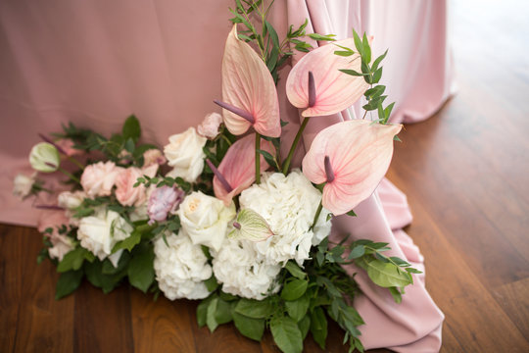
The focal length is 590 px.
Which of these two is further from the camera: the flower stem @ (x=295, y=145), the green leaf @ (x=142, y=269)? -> That's the green leaf.
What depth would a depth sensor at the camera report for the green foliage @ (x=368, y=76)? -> Its depth is about 82.3cm.
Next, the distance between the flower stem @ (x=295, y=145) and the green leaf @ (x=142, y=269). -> Roughly 38.1cm.
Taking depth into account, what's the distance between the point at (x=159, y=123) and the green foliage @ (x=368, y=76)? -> Around 47.4cm, point to point.
